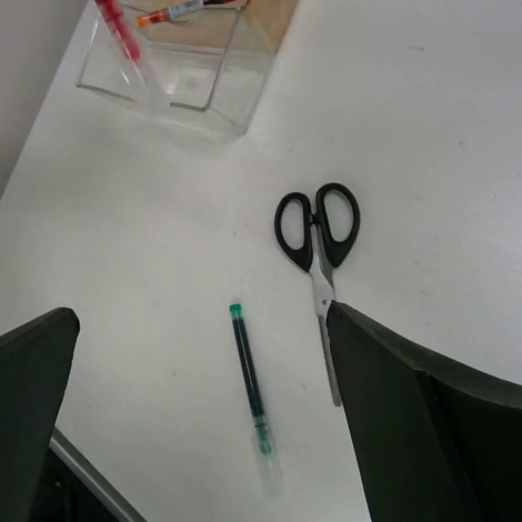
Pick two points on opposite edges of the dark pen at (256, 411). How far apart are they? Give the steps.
Physical span ≈ 13.9 cm
Endpoints: (234, 305), (274, 495)
Span in the image = √((274 - 234)² + (495 - 305)²) = 194 px
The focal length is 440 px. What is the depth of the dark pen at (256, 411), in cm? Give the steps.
Distance from the camera = focal length × physical span / span in the image = 440 × 13.9 / 194 = 31.5 cm
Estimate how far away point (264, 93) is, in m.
0.38
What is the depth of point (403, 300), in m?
0.29
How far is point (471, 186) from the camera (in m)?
0.28
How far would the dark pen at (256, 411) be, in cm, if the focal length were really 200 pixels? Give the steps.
Distance from the camera = focal length × physical span / span in the image = 200 × 13.9 / 194 = 14.3 cm
